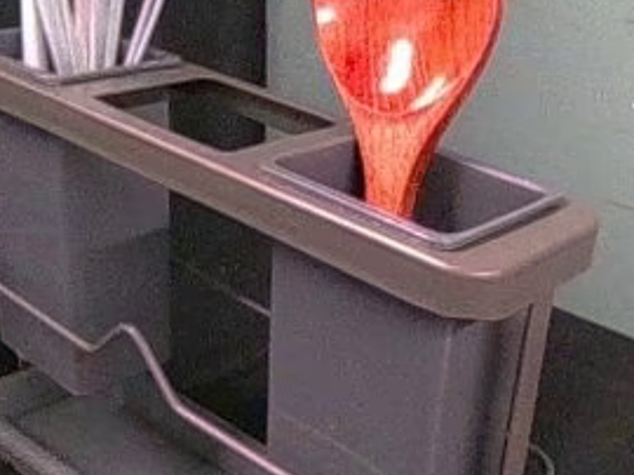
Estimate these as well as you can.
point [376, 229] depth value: 20.8 cm.
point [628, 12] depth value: 73.6 cm.
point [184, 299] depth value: 51.4 cm.
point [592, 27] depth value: 76.0 cm.
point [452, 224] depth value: 25.6 cm.
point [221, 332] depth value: 48.5 cm.
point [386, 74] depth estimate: 25.6 cm.
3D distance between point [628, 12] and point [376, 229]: 60.9 cm.
